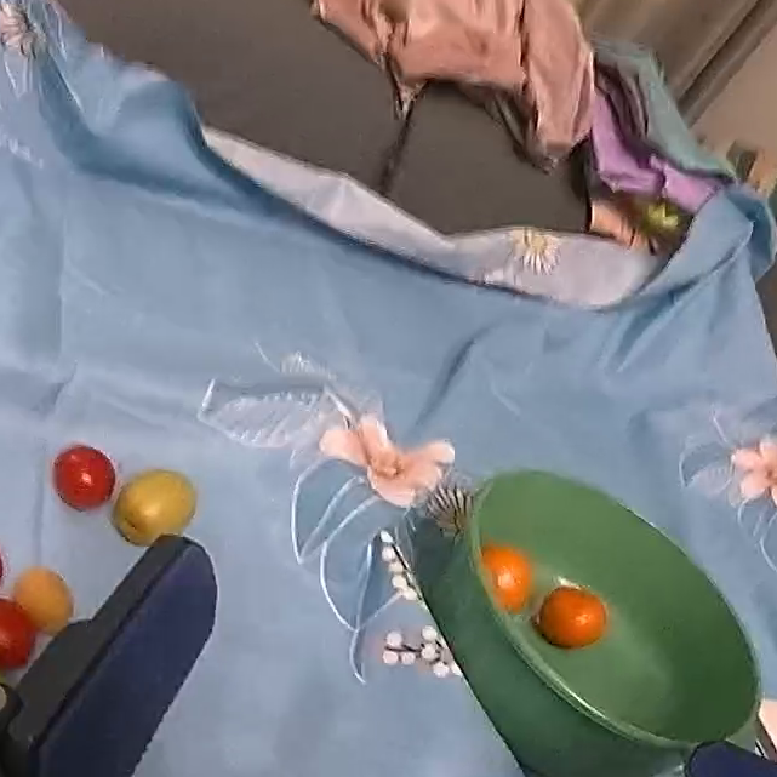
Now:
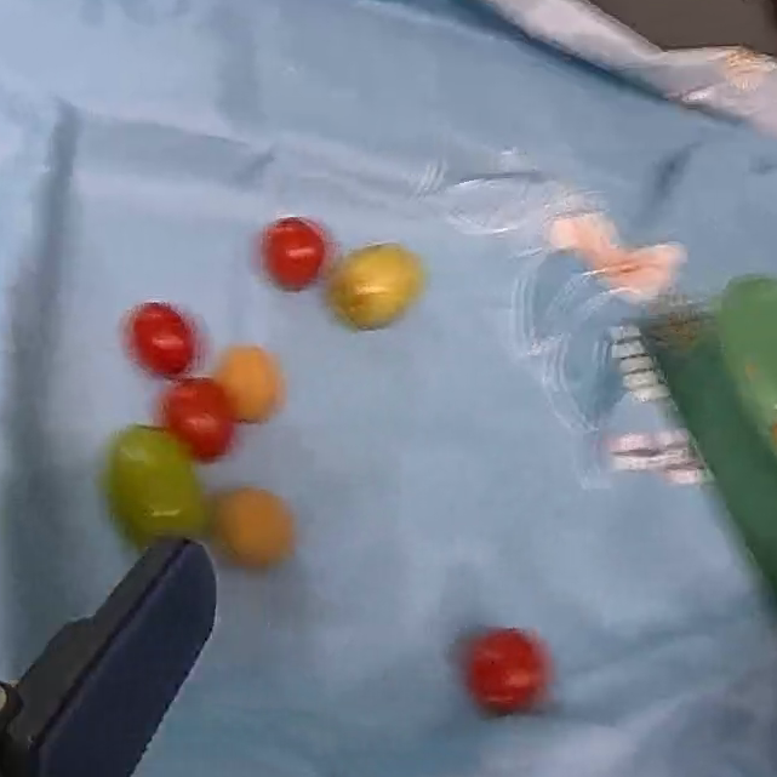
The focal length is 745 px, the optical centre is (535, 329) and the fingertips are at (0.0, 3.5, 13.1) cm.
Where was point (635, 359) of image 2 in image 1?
[399, 562]
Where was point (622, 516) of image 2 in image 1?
[383, 708]
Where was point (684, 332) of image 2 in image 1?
[449, 530]
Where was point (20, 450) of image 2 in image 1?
out of view
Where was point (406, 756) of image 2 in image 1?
out of view
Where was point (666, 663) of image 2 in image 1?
out of view
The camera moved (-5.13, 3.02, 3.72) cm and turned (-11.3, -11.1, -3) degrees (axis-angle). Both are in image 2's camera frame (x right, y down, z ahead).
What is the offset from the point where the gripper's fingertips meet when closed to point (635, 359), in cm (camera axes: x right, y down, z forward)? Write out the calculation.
Same point in image 1: (399, 562)
Lens distortion: too large to triangulate
Estimated depth ~ 36.7 cm
Right of the camera = (x - centre x) * depth / focal length = (635 - 535) * 36.7 / 745 = 4.9 cm
Down from the camera = (y - centre y) * depth / focal length = (359 - 329) * 36.7 / 745 = 1.5 cm
From the fingertips = (right, down, depth) - fingertips = (4.9, 1.5, 36.7) - (0.0, 3.5, 13.1) = (4.9, -2.0, 23.6) cm
Between the fingers? no
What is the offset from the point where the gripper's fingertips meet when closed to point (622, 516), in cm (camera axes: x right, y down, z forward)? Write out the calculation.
Same point in image 1: (383, 708)
Lens distortion: too large to triangulate
Estimated depth ~ 32.1 cm
Right of the camera ~ 3.9 cm
Down from the camera ~ 8.3 cm
From the fingertips = (right, down, depth) - fingertips = (3.9, 8.3, 32.1) - (0.0, 3.5, 13.1) = (3.9, 4.8, 19.0) cm
Between the fingers? no
